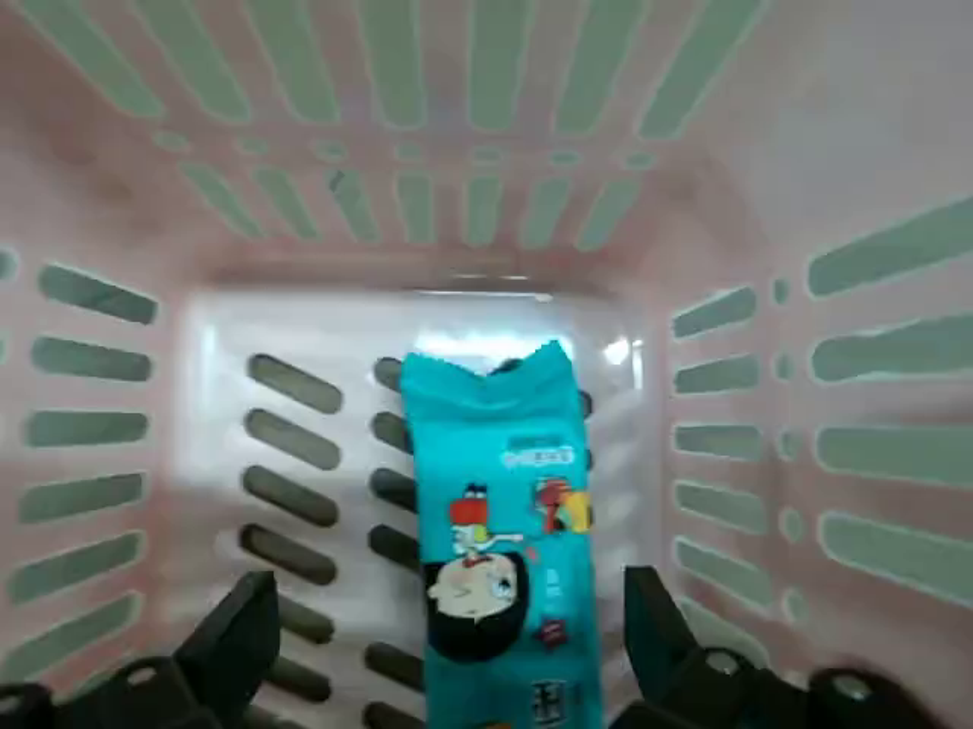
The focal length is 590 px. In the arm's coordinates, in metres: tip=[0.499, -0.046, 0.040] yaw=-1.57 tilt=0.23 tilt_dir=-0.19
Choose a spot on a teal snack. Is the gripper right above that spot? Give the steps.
Teal snack: pixel (511, 515)
Spot straight below the gripper: (456, 573)
Offset right in the picture: about 0.015 m
Offset up in the picture: about 0.015 m
Picture right, in the arm's axes = (cos(yaw), sin(yaw)) = (cos(-1.57), sin(-1.57)) = (0.001, -1.000)
Picture up, in the arm's axes = (-sin(yaw), cos(yaw)) = (1.000, 0.001)
Move = offset right * picture right + offset up * picture up = 0.015 * (0.001, -1.000) + 0.015 * (1.000, 0.001) = (0.015, -0.015) m
Target = tip + move = (0.499, -0.046) + (0.015, -0.015) = (0.514, -0.061) m
Distance to move = sqrt(0.015^2 + (-0.015)^2) = 0.021 m
Lined up (within 0.02 m)? 0.021 >= 0.02, so no
